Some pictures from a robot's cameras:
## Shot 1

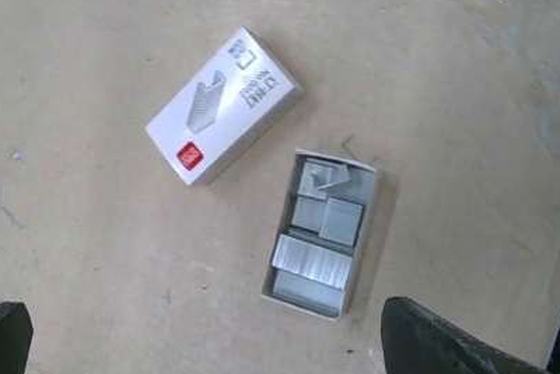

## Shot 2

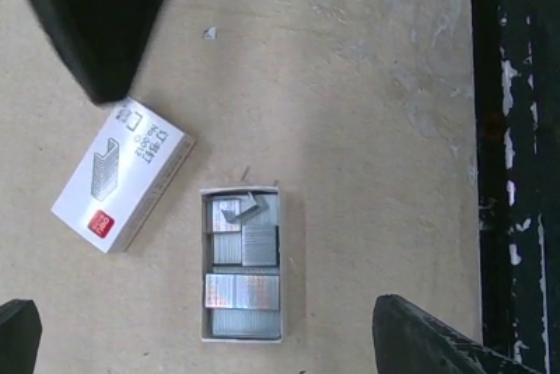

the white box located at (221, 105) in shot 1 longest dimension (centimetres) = 5.5
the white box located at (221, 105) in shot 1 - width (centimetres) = 3.2
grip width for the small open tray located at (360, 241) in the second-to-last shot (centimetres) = 3.2
